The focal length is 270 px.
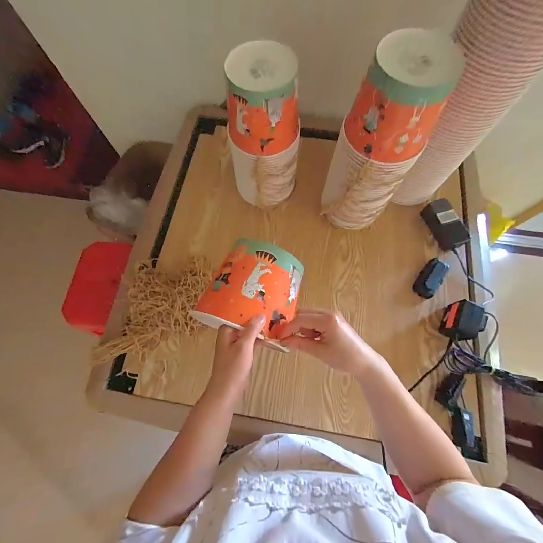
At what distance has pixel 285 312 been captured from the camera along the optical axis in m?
0.387

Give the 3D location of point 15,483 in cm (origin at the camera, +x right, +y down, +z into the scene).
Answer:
(-46.3, 38.3, 48.0)

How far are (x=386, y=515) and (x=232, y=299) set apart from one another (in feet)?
0.917

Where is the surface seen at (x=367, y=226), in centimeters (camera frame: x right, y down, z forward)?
(26.1, -12.3, 72.3)

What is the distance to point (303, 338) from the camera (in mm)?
337

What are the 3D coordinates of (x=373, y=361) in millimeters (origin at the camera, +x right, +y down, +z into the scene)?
(128, 113, 333)

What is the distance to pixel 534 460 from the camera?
858 millimetres

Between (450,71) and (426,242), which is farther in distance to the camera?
(426,242)

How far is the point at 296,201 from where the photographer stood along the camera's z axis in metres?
0.745

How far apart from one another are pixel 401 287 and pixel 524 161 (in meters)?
1.077

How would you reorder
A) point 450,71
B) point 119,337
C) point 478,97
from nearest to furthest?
point 450,71 → point 478,97 → point 119,337

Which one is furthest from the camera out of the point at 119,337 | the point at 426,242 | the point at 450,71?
the point at 426,242

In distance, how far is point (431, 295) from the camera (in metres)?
0.654

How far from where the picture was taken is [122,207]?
0.944 m

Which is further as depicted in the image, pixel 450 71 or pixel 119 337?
pixel 119 337

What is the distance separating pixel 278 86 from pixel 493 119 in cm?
41.9

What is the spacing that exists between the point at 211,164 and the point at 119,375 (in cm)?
61.3

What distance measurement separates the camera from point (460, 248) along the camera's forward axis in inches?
27.14

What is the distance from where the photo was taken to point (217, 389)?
1.053 feet

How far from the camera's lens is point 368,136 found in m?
0.468

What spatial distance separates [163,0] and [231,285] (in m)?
0.751

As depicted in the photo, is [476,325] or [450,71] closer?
[450,71]

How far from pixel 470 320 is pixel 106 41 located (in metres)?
1.037
